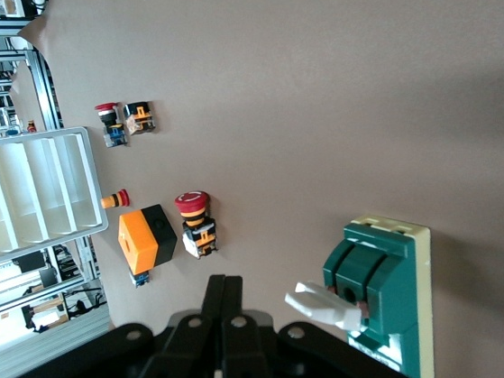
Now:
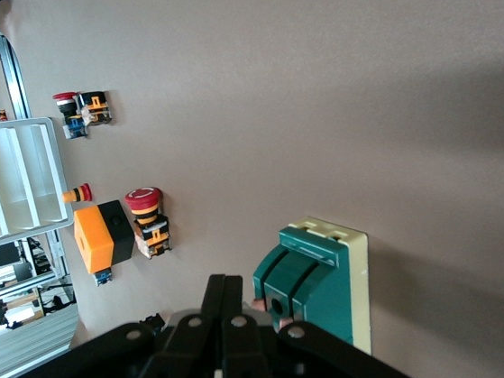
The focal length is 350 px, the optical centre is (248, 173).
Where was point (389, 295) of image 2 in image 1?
[451, 284]
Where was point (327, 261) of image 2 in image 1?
[396, 252]
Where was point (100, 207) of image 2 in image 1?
[143, 211]
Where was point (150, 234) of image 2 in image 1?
[198, 235]
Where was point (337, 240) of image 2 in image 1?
[403, 233]
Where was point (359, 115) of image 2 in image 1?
[422, 119]
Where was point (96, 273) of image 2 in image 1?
[137, 275]
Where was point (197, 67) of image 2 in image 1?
[251, 77]
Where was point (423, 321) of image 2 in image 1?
[487, 307]
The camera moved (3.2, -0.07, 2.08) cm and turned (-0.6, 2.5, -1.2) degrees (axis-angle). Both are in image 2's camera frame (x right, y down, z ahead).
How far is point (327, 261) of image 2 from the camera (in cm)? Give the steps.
Match in image 1: (396, 252)
Lens distortion: small
Corrected for the turn = (396, 252) rotated by (0.6, -2.5, 1.2) degrees = (376, 250)
Shift in x = 376 - 327 = 49 px
Pixels from centre = 376 - 248 = 128 px
Depth = (focal length × move right - pixels from centre × move ahead) / shift = (350 × 3.2 - 128 × 2.08) / 49 = (1120 - 266.24) / 49 = 853.76 / 49 = 17.4 cm
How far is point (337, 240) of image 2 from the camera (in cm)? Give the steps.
Match in image 1: (403, 233)
Lens distortion: small
Corrected for the turn = (403, 233) rotated by (0.6, -2.5, 1.2) degrees = (384, 231)
Shift in x = 384 - 337 = 47 px
Pixels from centre = 384 - 248 = 136 px
Depth = (focal length × move right - pixels from centre × move ahead) / shift = (350 × 3.2 - 136 × 2.08) / 47 = (1120 - 282.88) / 47 = 837.12 / 47 = 17.8 cm
